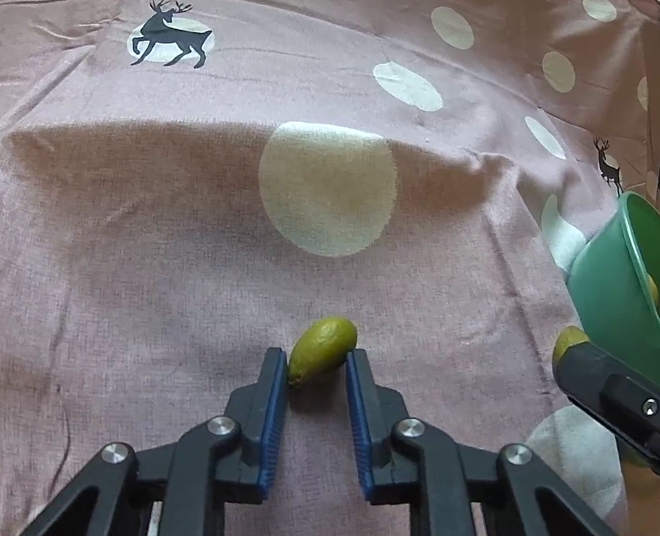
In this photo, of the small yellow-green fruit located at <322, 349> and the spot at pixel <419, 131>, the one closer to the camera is the small yellow-green fruit located at <322, 349>.
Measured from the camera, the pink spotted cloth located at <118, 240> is 11.9 centimetres away.
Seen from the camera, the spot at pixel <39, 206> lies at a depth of 10.6 centimetres.
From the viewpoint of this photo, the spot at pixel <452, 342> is 15.0 centimetres away.
